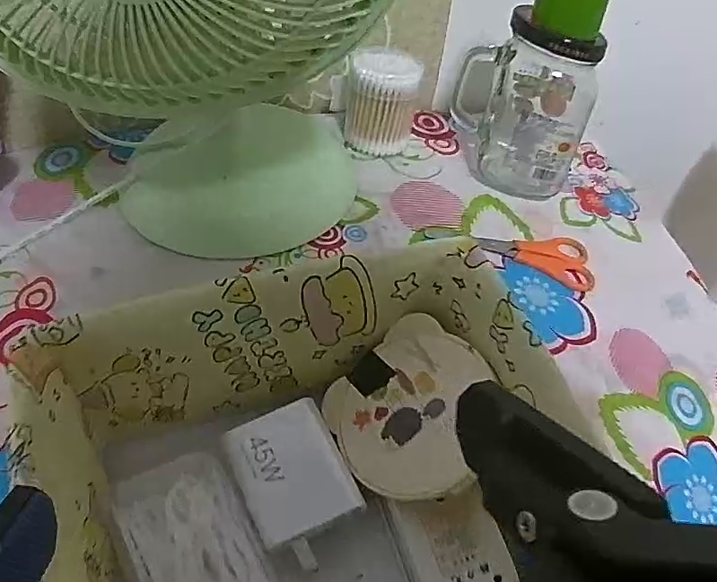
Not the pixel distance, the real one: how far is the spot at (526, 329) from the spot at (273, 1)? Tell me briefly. Estimated: 162mm.
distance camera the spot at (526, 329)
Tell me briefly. Looks like 210mm.
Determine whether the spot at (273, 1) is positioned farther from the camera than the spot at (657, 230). nope
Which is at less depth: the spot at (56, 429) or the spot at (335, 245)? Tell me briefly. It's the spot at (56, 429).
